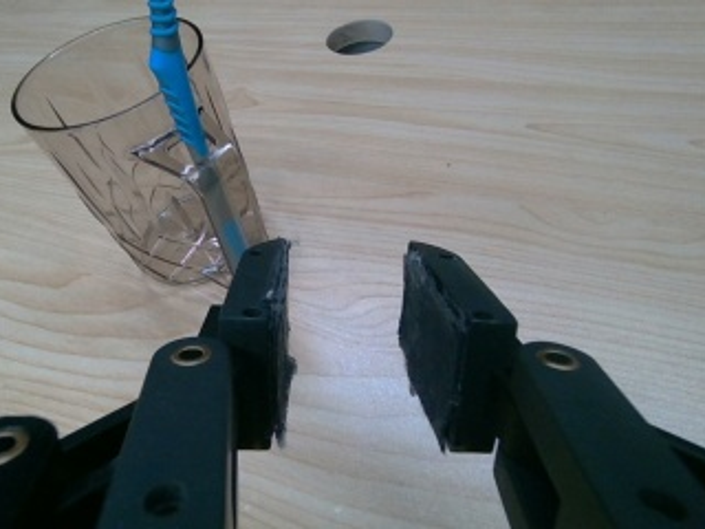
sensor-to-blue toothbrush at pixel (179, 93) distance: 14.8 cm
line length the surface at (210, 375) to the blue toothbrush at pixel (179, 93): 11.5 cm
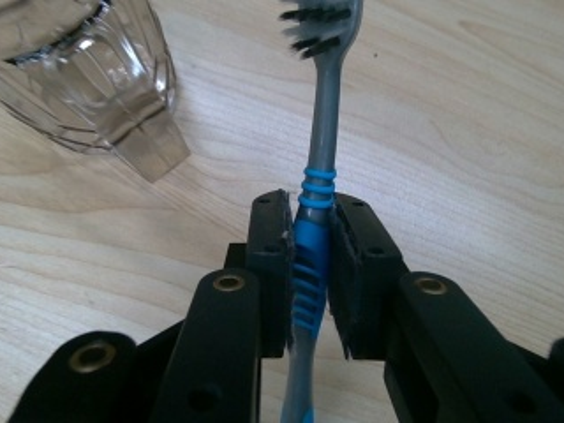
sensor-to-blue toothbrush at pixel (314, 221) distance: 9.4 cm
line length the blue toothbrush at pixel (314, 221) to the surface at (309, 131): 10.7 cm
